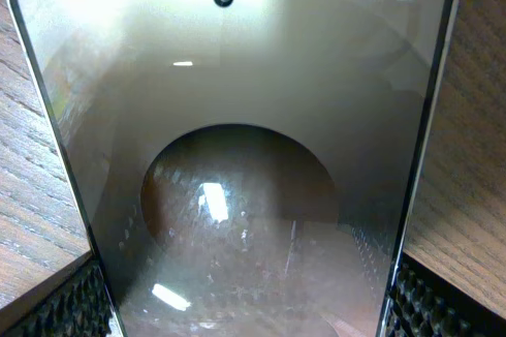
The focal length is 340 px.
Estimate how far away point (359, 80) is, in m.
0.064
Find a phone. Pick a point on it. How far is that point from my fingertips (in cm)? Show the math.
Where the fingertips would meet: at (250, 270), depth ~ 9.5 cm
Phone: at (236, 80), depth ~ 6.4 cm
Forward = object depth - fingertip depth = 6.4 - 9.5 = -3.1 cm
Right of the fingertips ~ -0.2 cm
Down from the fingertips ~ -4.7 cm
Straight-line distance = sqrt(forward**2 + right**2 + down**2) = sqrt((-3.1)**2 + (-0.2)**2 + (-4.7)**2) = 5.6 cm
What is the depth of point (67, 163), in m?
0.073
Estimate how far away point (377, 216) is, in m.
0.076
